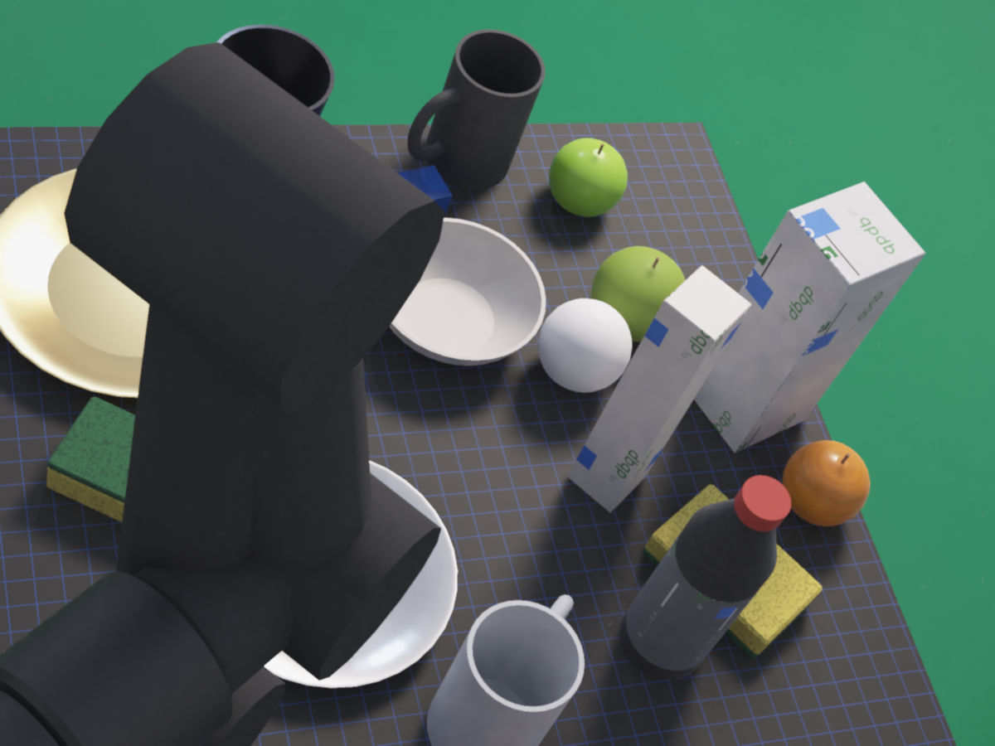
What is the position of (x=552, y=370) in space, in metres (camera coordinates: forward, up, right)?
(1.184, 0.002, 0.039)

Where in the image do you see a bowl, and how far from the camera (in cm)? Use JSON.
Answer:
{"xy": [473, 298], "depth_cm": 123.7}

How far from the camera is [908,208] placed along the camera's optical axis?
2404mm

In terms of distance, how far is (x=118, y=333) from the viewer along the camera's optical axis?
3.739 ft

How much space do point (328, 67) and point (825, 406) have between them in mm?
1121

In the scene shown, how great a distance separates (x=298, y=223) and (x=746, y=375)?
74.4cm

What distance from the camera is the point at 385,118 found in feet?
7.352

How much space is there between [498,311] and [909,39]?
1.609m

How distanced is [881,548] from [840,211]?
3.350ft

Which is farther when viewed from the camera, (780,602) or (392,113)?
(392,113)

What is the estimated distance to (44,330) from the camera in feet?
3.669

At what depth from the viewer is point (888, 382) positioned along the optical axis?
2.200 m

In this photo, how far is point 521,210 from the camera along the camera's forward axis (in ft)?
4.285

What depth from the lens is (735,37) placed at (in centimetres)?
252.3

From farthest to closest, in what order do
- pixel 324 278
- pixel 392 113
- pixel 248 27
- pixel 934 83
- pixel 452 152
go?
pixel 934 83, pixel 392 113, pixel 452 152, pixel 248 27, pixel 324 278

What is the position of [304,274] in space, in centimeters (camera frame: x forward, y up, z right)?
(47.1, 2.7, -5.4)

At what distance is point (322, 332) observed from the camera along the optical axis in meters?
0.488

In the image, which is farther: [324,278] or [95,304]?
[95,304]

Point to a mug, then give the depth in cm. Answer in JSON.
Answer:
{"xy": [516, 670], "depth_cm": 104.4}
